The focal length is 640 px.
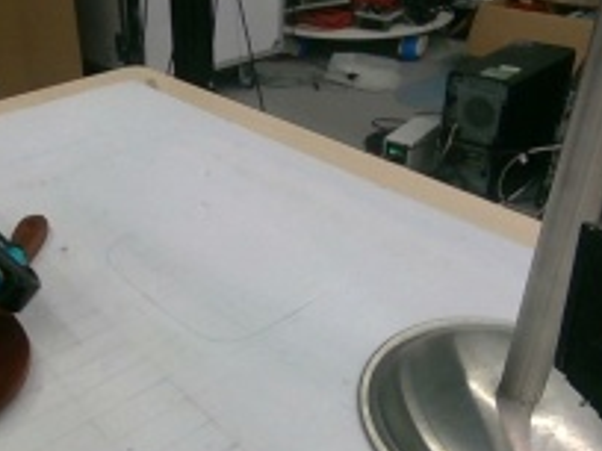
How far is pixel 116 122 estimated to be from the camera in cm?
65.9

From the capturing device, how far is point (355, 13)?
9.817 feet

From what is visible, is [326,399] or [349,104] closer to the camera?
[326,399]

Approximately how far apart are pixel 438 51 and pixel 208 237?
2824 millimetres

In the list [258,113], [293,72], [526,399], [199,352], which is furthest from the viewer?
[293,72]

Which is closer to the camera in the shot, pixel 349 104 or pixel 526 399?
pixel 526 399

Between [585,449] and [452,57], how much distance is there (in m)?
2.90

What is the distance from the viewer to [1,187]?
527 mm

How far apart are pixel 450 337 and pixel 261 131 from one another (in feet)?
1.11

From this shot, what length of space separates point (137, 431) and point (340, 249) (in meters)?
0.20

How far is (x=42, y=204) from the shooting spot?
50.5 centimetres

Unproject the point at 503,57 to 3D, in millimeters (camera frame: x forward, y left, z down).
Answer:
(1809, -517, -444)

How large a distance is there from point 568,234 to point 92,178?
1.308ft

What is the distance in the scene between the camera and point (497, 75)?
1.68 metres

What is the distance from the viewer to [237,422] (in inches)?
12.54

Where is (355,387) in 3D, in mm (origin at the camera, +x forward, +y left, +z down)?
(346, -26, 85)

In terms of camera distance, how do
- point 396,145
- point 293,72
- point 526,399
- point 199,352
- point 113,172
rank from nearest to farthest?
point 526,399 < point 199,352 < point 113,172 < point 396,145 < point 293,72

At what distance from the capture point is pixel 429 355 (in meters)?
0.36

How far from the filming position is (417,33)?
2910mm

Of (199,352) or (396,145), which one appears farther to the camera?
(396,145)

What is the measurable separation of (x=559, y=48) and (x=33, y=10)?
152.9 centimetres

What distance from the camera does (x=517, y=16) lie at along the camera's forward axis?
248.7 cm

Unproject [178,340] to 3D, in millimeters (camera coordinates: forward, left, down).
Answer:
(369, 72, 67)
